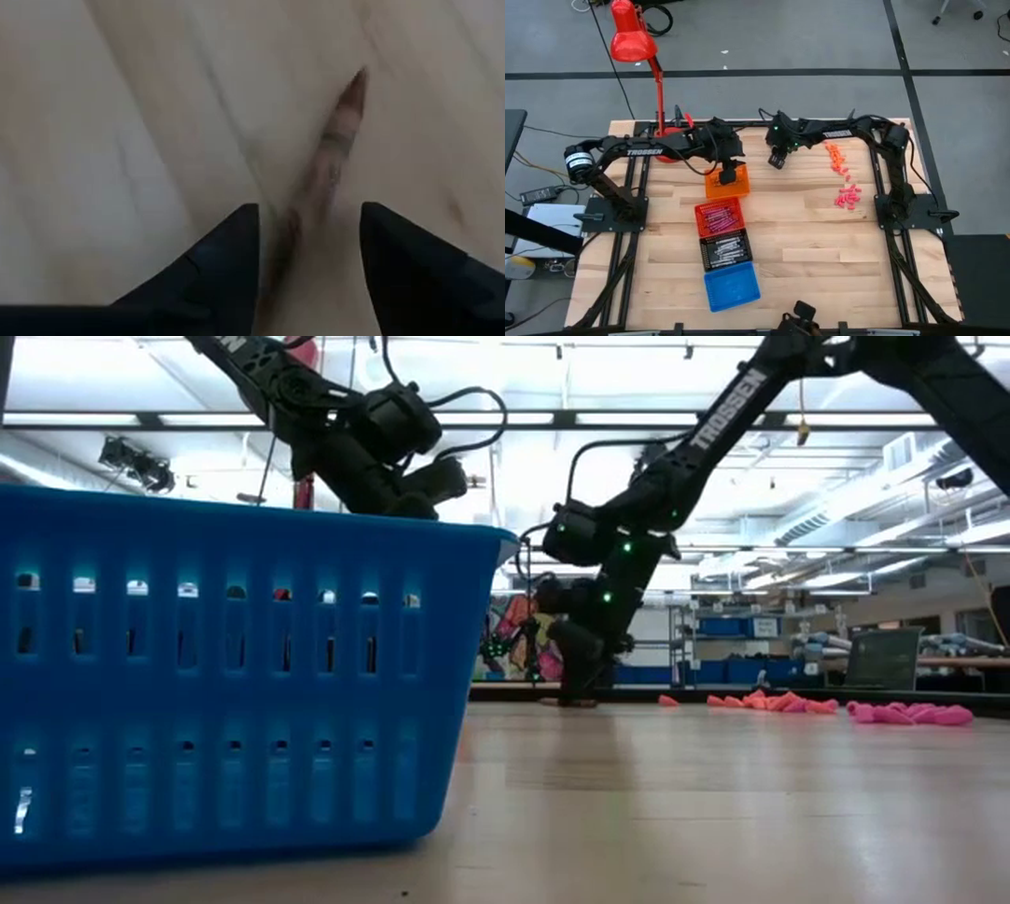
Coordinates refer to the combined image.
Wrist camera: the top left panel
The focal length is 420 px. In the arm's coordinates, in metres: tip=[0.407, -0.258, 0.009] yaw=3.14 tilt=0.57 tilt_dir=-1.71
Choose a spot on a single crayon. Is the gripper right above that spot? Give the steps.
Single crayon: pixel (334, 148)
Where the gripper would land: (310, 220)
Offset right in the picture ≈ 0.007 m
Offset up in the picture ≈ 0.019 m
Picture right, in the arm's axes = (cos(yaw), sin(yaw)) = (cos(3.14), sin(3.14)) = (-1.000, 0.002)
Picture up, in the arm's axes = (-sin(yaw), cos(yaw)) = (-0.002, -1.000)
Move = offset right · picture right + offset up · picture up = 0.007 · (-1.000, 0.002) + 0.019 · (-0.002, -1.000) = (-0.007, -0.019) m
New position = tip + move = (0.407, -0.258) + (-0.007, -0.019) = (0.400, -0.277) m
Distance to move = √((-0.007)² + (-0.019)²) = 0.02025 m
Lined up (within 0.02 m)? 0.02025 ≥ 0.02, so no
